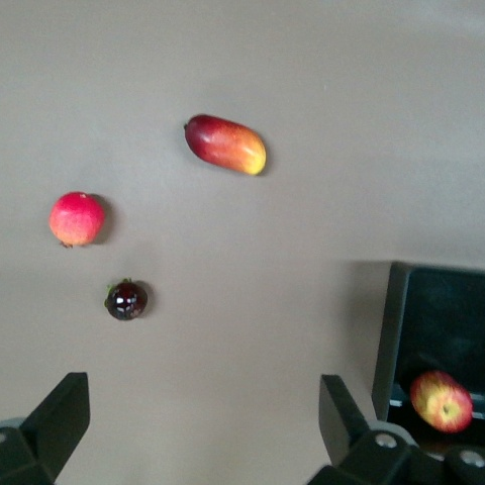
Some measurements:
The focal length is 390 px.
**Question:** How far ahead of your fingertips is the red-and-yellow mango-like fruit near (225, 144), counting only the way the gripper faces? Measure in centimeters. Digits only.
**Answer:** 38.0

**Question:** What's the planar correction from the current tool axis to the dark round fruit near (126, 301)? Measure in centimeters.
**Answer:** left 14.2, down 5.6

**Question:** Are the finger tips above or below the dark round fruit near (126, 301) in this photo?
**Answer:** Below.

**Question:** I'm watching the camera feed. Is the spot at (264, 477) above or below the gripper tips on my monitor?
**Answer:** Below.

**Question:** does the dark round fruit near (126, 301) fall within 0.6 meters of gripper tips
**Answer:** Yes.

